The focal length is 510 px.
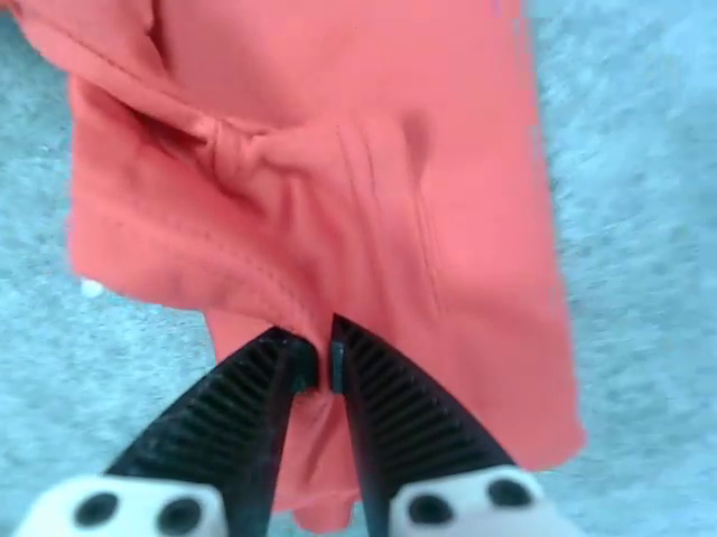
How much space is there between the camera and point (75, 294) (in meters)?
0.17

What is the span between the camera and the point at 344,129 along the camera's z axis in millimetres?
142

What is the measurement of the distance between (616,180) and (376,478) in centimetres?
11.8

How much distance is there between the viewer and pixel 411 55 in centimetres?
13.5

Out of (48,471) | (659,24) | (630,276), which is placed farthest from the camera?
(48,471)

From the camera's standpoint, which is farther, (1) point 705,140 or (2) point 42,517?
(1) point 705,140

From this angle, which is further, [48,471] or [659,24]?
[48,471]

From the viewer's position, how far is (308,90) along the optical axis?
140 millimetres

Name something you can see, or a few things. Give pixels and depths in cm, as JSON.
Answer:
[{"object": "red shirt", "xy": [336, 168], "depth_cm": 14.6}]

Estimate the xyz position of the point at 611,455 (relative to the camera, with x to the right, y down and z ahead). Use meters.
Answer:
(0.103, 0.077, 0.204)

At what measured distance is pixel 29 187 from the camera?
0.521ft

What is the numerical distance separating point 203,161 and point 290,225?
1.20 inches

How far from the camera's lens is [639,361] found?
18.3 cm

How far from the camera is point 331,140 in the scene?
0.469 feet

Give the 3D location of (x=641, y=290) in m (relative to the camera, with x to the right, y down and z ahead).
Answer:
(0.096, 0.009, 0.170)

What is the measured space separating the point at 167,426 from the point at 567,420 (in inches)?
5.78

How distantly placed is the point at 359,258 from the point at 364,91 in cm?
4.9

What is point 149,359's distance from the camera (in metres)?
0.19
